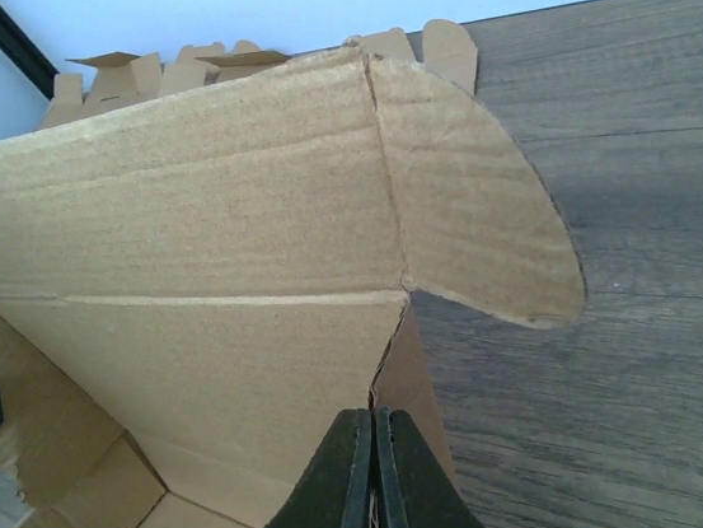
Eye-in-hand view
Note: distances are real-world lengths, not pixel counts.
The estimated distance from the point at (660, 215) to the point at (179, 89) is 45.9 cm.
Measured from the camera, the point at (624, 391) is 21.0 cm away.
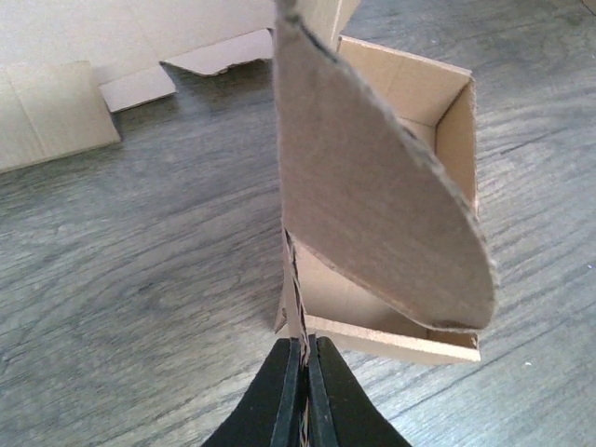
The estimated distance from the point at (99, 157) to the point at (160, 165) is 3.9 cm.
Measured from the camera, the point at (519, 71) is 32.0 cm away.
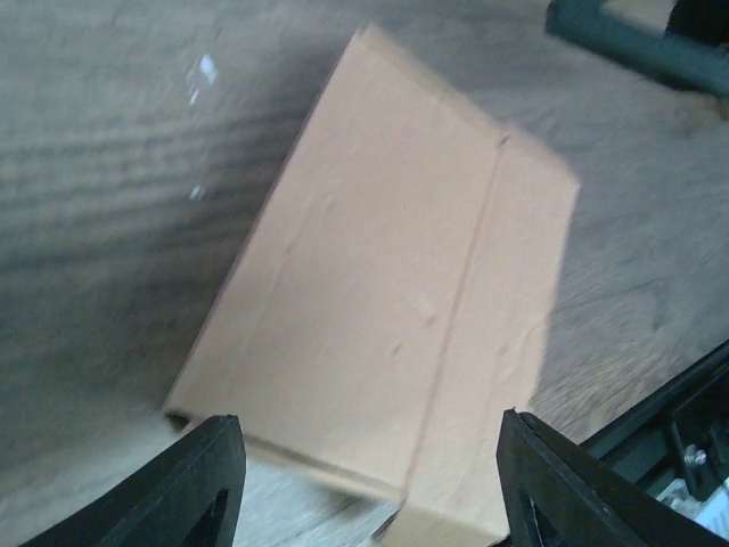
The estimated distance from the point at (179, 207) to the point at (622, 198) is 33.7 cm.
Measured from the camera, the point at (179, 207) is 19.7 cm away.
